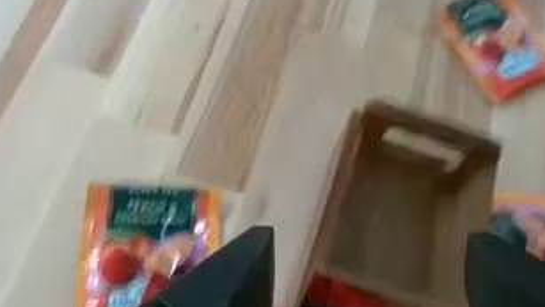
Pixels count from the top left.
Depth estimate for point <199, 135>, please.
Point <199, 135> sits about 32.4 cm away.
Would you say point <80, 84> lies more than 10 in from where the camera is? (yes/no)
Yes.
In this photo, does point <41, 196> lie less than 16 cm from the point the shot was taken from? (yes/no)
No.
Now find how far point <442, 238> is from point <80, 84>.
roughly 21.6 cm
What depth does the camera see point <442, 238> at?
The camera is 30.0 cm from point <442, 238>.
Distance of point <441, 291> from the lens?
Estimated at 29.0 cm.
